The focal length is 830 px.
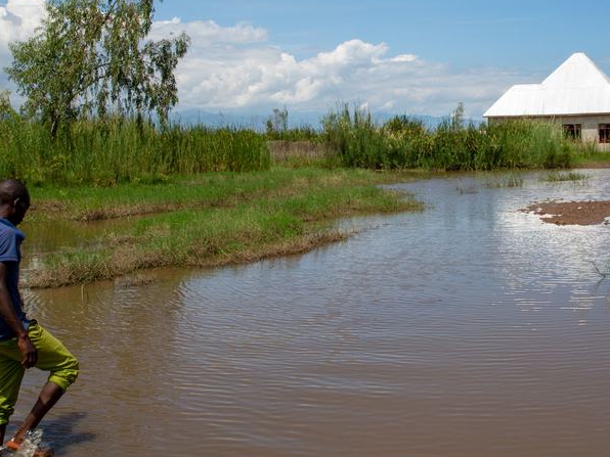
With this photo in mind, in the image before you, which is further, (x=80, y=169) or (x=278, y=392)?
(x=80, y=169)

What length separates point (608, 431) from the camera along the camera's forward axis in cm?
435

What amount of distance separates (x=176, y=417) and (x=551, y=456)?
2.17m

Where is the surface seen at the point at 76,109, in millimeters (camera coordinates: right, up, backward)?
(-6045, 3171, -23155)

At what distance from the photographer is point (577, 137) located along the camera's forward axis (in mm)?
39079

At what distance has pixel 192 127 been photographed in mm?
23583

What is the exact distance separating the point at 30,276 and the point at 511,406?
20.2 feet

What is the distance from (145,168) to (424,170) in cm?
1191

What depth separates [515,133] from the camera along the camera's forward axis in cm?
2990

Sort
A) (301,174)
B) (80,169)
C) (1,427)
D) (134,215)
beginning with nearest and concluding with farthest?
1. (1,427)
2. (134,215)
3. (80,169)
4. (301,174)

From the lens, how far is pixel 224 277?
934cm

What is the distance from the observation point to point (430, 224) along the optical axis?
1364cm

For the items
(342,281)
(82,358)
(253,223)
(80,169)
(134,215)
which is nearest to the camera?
(82,358)

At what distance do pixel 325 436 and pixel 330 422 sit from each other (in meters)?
0.20

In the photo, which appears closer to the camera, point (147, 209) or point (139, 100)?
point (147, 209)

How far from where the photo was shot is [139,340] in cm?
675

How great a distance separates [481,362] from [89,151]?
14742mm

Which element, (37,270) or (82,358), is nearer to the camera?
(82,358)

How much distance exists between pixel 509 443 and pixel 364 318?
3.00m

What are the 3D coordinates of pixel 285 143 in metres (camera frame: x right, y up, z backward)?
(-0.67, 3.00, -29.66)

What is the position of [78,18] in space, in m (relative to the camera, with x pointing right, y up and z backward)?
(-5.88, 5.51, -22.75)

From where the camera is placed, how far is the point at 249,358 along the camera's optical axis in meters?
6.13

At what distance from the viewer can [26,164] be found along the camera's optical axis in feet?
59.7
